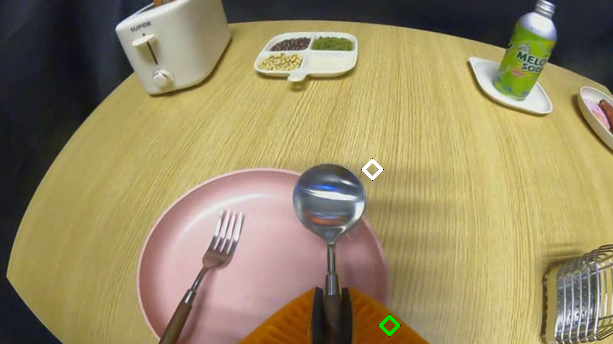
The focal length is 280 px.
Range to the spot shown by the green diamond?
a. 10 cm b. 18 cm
a
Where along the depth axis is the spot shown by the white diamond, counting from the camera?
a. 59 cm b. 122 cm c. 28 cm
c
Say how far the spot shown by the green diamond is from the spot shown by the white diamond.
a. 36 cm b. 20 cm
b
